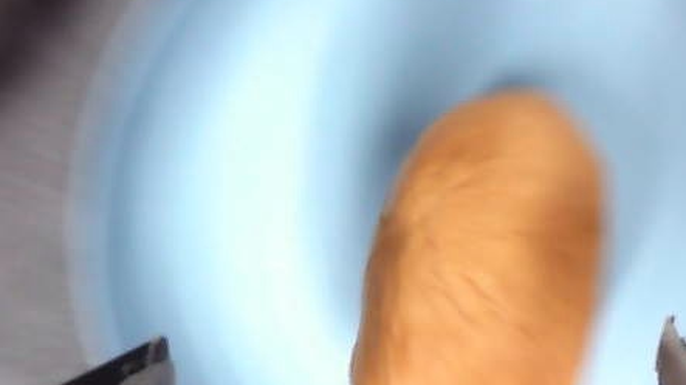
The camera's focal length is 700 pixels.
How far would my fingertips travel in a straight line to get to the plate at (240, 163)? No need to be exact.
9cm.
